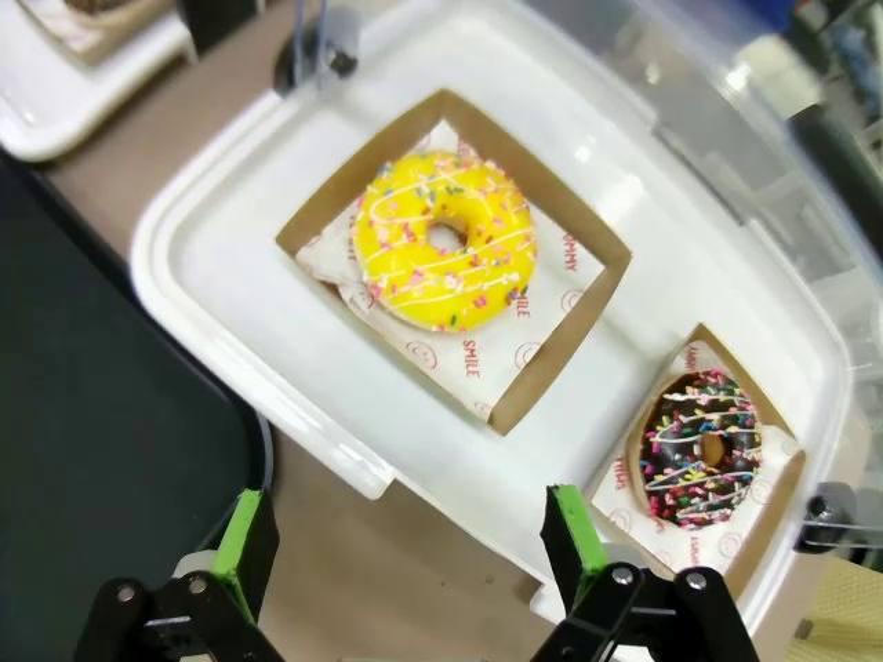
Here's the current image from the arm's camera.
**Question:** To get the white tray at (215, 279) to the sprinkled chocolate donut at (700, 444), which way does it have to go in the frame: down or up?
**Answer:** down

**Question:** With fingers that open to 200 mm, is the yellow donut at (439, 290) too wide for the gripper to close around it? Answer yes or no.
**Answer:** no

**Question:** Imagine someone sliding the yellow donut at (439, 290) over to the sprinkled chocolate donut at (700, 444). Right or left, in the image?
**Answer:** right

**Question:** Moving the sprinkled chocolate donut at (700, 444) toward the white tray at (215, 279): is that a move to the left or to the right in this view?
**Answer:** left

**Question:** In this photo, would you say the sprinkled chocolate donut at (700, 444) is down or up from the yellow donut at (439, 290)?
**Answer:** down

